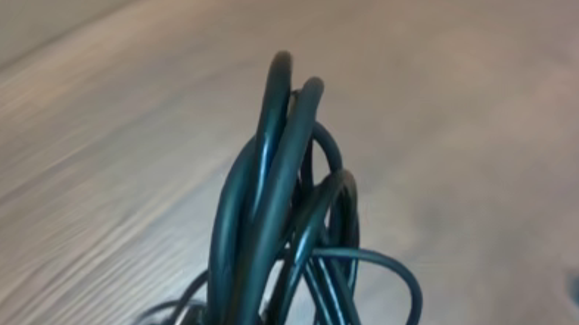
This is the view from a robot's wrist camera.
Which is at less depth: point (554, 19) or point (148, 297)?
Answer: Point (148, 297).
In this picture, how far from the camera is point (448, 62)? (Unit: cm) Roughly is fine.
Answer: 59cm.
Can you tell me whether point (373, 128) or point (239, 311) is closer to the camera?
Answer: Point (239, 311).
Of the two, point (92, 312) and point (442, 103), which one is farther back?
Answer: Point (442, 103).
